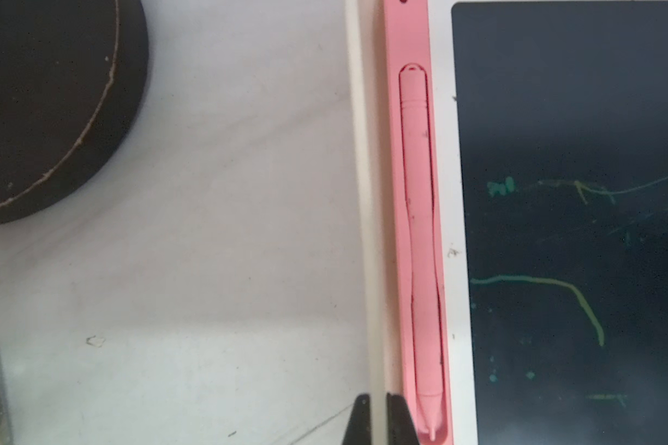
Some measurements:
Aim at the pink stylus @ x=423, y=244 image vertical direction: Up.
forward reach from the jaw tips to the pink stylus @ x=423, y=244: 1.5 in.
lateral correction for the pink stylus @ x=423, y=244: Right.
